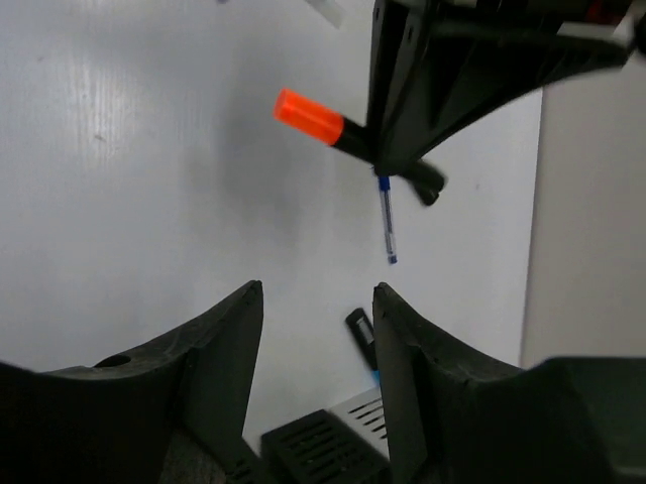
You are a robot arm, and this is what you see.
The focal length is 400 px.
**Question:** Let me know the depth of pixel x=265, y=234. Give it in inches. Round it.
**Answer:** About 14 inches.

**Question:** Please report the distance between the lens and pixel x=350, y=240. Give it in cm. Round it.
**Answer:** About 42 centimetres.

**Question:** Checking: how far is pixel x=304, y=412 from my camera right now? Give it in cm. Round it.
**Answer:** About 41 centimetres.

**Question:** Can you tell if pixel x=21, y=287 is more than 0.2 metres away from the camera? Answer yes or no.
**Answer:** Yes.

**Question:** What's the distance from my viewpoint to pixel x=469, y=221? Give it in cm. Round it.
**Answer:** About 53 centimetres.

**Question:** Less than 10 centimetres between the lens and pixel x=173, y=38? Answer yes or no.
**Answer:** No.

